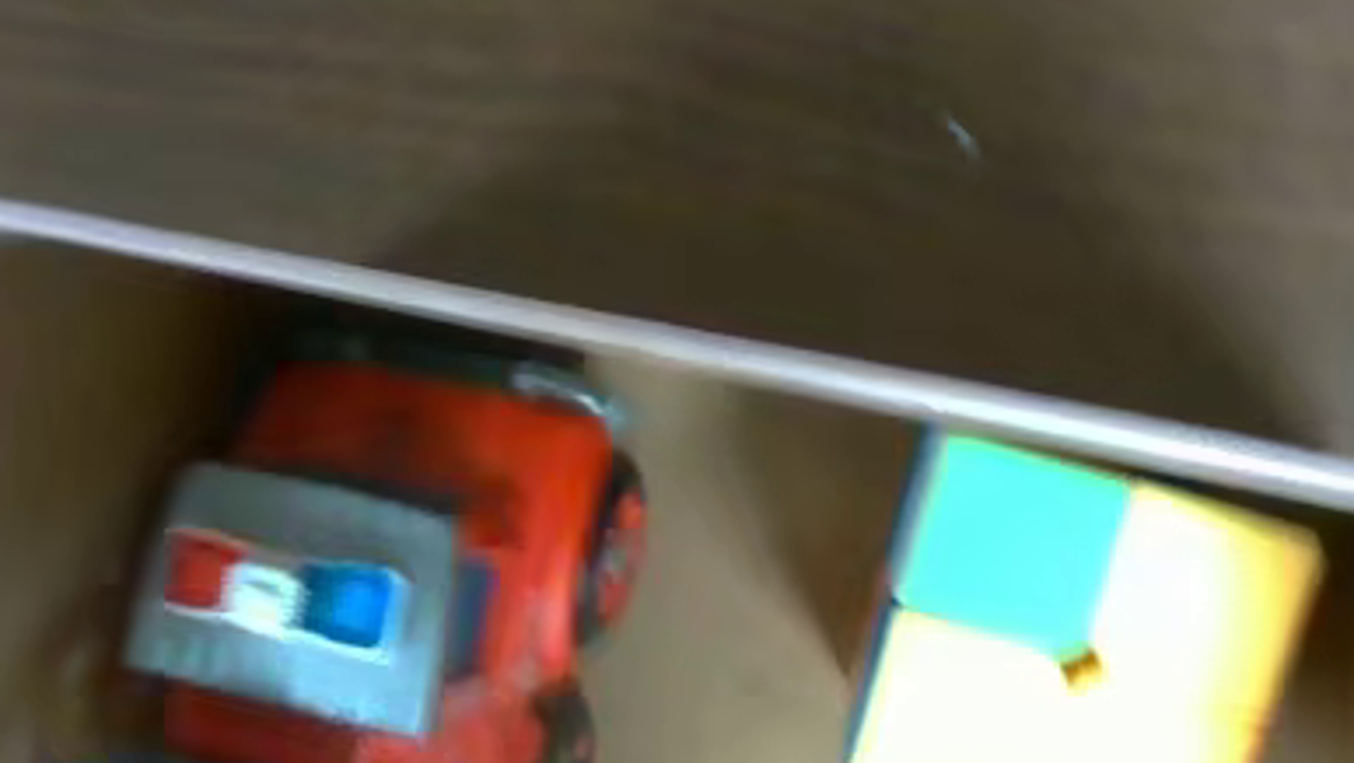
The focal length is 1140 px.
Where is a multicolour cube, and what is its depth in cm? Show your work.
Location: (1086, 635)
Edges: (886, 599), (1266, 719)
Apparent size = √((1266 − 886)² + (719 − 599)²) = 398 px
Actual size ≈ 5.2 cm
Distance from the camera = focal length × actual size / apparent size = 1140 × 5.2 / 398 = 14.9 cm
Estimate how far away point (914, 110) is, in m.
0.202
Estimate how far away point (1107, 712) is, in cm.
15.1
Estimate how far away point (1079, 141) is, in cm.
19.9
